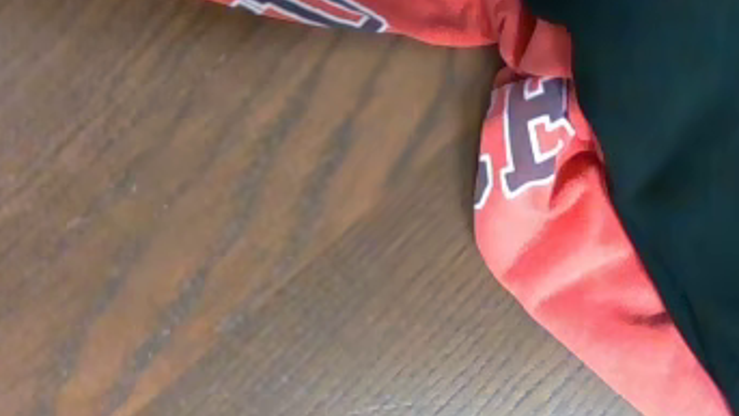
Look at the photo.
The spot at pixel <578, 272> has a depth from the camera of 23.6 centimeters.
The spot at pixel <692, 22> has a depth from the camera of 20.6 centimeters.
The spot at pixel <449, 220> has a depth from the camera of 25.0 centimeters.
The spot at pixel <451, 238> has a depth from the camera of 25.0 centimeters.
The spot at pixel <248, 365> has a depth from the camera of 25.6 centimeters.
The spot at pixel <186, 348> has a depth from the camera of 25.8 centimeters.
